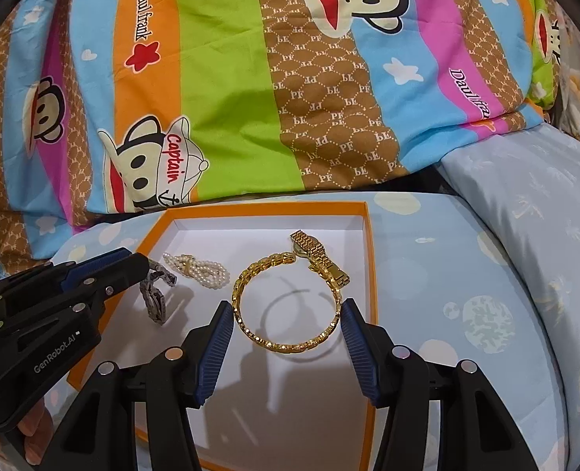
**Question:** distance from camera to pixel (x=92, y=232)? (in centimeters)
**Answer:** Roughly 30.1 cm.

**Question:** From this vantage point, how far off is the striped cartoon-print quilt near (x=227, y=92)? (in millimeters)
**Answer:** Roughly 300 mm.

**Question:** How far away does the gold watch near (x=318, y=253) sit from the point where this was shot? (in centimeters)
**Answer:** Roughly 19.4 cm.

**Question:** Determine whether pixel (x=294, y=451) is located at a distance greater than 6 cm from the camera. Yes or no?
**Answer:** Yes.

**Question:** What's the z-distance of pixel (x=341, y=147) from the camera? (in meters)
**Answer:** Roughly 0.283 m.

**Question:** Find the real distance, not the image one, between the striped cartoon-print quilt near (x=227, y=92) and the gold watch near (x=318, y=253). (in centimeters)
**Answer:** Roughly 26.9 cm.

